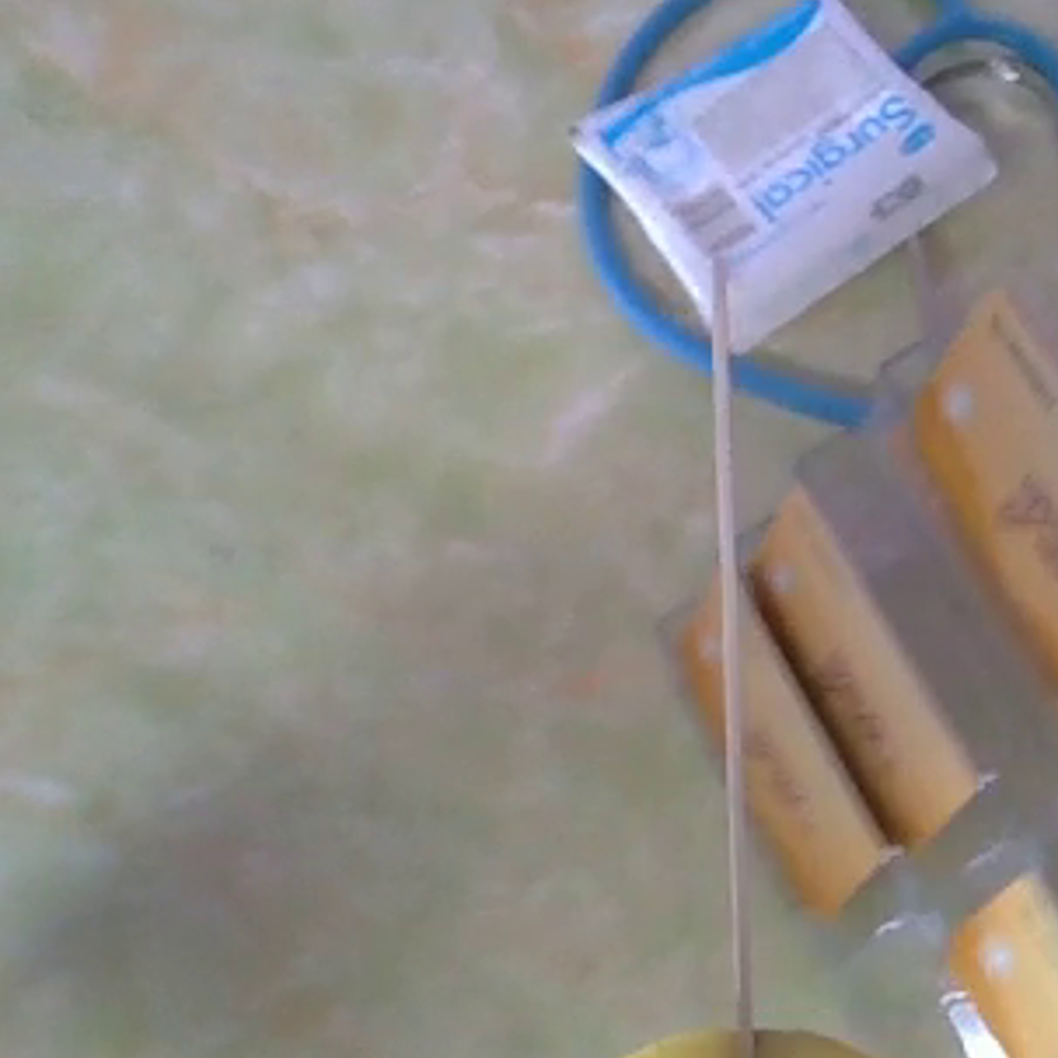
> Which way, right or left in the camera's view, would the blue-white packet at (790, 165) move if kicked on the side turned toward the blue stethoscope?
right
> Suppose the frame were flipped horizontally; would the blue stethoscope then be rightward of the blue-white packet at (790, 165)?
yes
